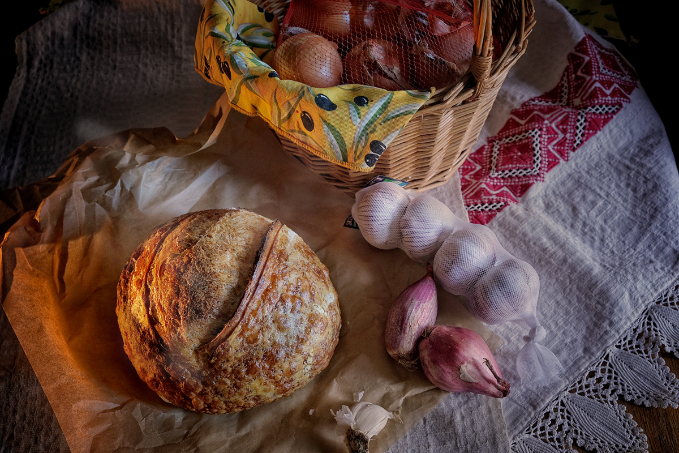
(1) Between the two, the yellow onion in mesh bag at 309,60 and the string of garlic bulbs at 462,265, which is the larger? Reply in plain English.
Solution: The string of garlic bulbs.
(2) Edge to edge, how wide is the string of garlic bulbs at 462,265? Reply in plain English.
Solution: 3 inches wide.
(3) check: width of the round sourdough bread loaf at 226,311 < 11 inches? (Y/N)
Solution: Y.
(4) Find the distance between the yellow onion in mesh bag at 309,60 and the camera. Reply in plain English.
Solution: Close to 21 inches.
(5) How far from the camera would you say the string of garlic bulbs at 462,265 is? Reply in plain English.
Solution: Looks like 20 inches.
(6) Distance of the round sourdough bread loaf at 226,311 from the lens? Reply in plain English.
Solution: Roughly 18 inches.
